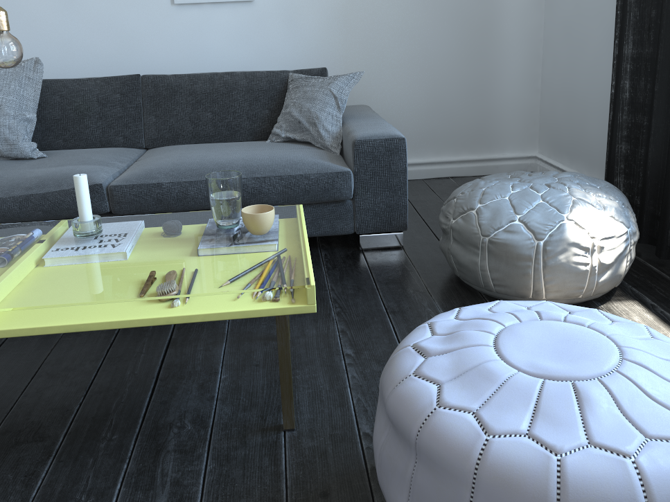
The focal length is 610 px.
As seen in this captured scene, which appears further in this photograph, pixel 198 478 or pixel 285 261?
pixel 285 261

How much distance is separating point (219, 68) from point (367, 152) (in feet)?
4.47

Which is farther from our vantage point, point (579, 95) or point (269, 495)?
point (579, 95)

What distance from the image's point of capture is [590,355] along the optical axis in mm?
1021

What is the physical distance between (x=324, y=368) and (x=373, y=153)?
1.00m

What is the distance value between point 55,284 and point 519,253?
9359 mm

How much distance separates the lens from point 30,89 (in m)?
2.80

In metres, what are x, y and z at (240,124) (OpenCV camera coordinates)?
(-0.48, -0.64, 3.02)

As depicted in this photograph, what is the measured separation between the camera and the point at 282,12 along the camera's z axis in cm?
327

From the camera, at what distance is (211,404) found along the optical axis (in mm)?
1612

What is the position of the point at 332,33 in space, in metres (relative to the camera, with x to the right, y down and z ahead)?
(-0.02, -1.22, 3.33)

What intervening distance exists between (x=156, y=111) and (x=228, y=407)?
6.18 feet

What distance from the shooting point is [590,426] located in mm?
900

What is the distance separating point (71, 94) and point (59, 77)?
439mm

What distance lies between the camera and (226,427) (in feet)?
5.00

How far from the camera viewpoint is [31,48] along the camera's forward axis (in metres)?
3.21

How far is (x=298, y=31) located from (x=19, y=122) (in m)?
1.51

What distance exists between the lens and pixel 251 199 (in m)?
2.40

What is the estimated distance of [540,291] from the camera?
1.97 meters

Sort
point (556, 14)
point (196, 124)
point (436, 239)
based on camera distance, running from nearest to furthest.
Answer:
1. point (436, 239)
2. point (196, 124)
3. point (556, 14)

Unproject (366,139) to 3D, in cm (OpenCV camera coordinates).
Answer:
(13, -45, 241)

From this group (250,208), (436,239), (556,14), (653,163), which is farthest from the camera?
(556,14)
